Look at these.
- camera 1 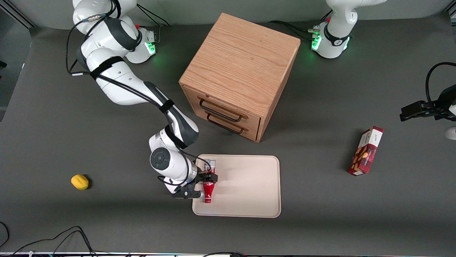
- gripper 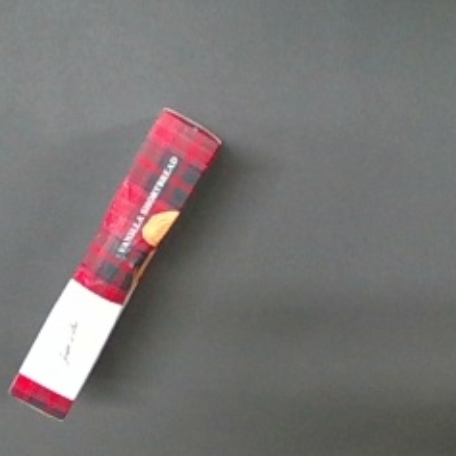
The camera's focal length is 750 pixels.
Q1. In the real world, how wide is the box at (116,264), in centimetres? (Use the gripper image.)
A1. 3.7cm or so.

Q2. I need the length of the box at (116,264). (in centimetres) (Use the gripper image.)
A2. 21.9cm end to end.

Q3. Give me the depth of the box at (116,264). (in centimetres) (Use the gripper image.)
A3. The box at (116,264) sits about 47.4cm away.

